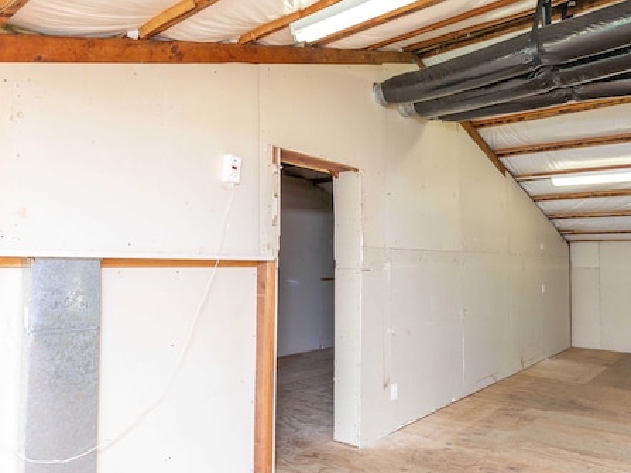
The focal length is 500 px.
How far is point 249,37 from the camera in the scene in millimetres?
2786

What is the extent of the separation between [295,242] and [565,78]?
523 centimetres

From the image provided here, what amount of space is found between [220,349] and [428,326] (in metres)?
2.10

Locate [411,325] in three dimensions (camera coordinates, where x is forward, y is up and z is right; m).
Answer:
(4.03, -0.74, 0.80)

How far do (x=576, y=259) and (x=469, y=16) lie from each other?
6.34 metres

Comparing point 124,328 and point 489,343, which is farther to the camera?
point 489,343

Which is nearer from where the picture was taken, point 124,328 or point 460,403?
point 124,328

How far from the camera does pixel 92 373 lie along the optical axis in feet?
7.48

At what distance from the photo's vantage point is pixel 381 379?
3695mm

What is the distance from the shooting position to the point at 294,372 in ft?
19.9

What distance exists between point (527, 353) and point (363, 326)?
11.9 feet

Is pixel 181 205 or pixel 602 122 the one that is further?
pixel 602 122

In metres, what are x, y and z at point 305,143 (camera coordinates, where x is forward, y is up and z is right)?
(3.22, 0.60, -0.06)

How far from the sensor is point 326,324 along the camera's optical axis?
8.01 metres

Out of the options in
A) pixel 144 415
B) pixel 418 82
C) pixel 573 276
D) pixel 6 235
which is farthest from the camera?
pixel 573 276

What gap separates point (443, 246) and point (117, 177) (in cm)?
300

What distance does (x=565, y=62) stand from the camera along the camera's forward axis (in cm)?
264

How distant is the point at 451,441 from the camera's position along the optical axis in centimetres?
357

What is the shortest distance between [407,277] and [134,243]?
227cm

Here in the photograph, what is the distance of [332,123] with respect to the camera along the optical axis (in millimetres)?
3426

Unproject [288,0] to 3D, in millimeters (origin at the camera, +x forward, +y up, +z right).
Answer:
(2415, 1126, -122)

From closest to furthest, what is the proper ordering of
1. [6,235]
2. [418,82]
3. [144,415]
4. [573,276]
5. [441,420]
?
[6,235], [144,415], [418,82], [441,420], [573,276]

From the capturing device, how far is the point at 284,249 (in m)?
7.54
